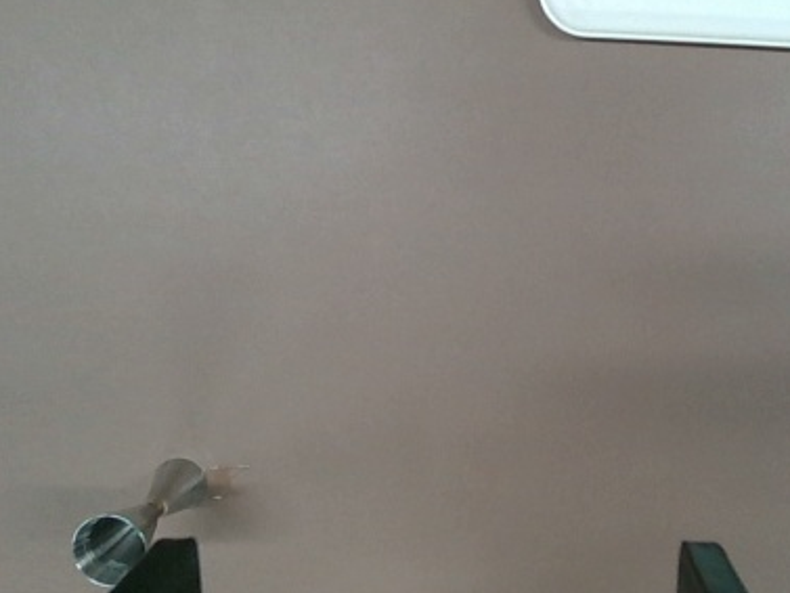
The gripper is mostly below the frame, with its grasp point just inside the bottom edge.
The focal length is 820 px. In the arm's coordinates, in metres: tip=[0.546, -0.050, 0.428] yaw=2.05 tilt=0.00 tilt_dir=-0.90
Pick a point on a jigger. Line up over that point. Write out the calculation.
Jigger: pixel (114, 541)
Spot straight below the gripper: (480, 315)
Offset right in the image ≈ -0.233 m
Offset up in the image ≈ -0.127 m
Image right, in the arm's axes = (cos(yaw), sin(yaw)) = (cos(2.05), sin(2.05)) = (-0.461, 0.887)
Image up, in the arm's axes = (-sin(yaw), cos(yaw)) = (-0.887, -0.461)
Move = offset right × image right + offset up × image up = -0.233 × (-0.461, 0.887) + (-0.127) × (-0.887, -0.461) = (0.220, -0.148) m
New position = tip + move = (0.546, -0.050) + (0.220, -0.148) = (0.766, -0.198) m
Distance to move = √(0.220² + (-0.148)²) = 0.265 m
Lined up before the move (within 0.02 m)? 0.265 ≥ 0.02, so no
